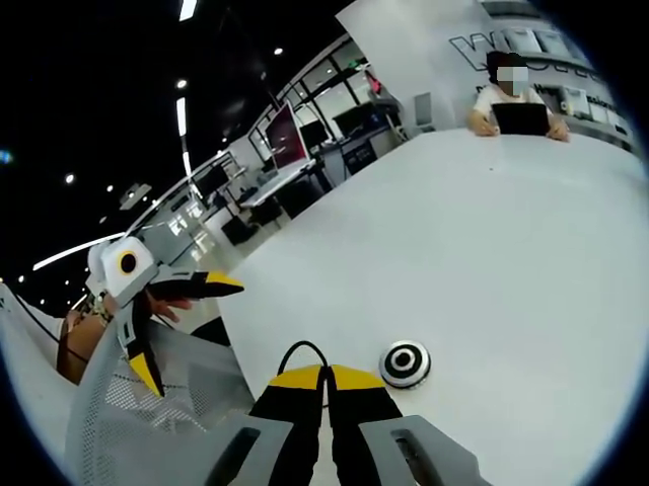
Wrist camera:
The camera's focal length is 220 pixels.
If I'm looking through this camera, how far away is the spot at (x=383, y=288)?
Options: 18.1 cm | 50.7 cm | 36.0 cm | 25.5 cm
25.5 cm
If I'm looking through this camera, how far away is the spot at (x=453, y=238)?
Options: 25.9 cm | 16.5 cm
25.9 cm
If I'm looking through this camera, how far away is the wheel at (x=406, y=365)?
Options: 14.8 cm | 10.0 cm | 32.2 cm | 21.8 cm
14.8 cm
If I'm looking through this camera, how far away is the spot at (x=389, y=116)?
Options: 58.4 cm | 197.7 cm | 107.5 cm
197.7 cm
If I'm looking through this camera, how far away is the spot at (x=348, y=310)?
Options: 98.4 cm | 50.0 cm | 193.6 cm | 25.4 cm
25.4 cm
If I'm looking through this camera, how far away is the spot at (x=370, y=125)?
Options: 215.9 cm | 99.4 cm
215.9 cm
